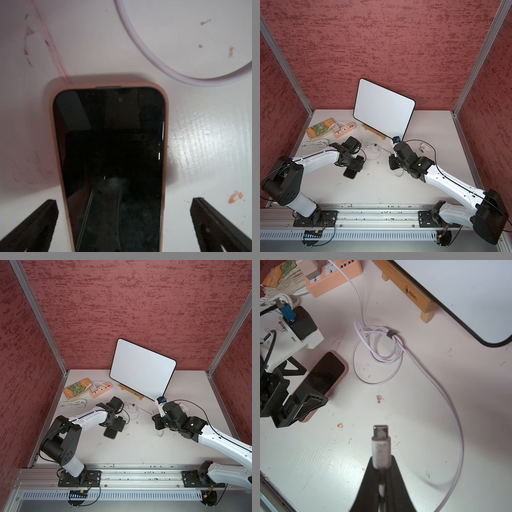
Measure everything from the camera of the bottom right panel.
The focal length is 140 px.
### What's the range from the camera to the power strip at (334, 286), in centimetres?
38.7

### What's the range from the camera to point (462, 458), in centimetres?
21.6

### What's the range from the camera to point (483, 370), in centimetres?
24.0

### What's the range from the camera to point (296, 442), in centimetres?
29.3

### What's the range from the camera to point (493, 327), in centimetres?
18.0

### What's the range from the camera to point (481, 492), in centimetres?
20.1

